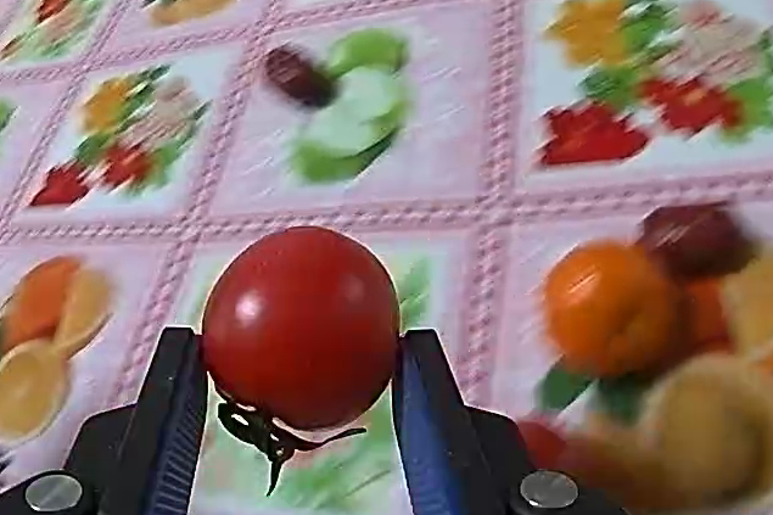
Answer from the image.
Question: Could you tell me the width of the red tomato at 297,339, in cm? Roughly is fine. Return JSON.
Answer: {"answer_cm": 3}

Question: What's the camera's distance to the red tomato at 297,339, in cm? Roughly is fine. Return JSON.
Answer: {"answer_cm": 11}

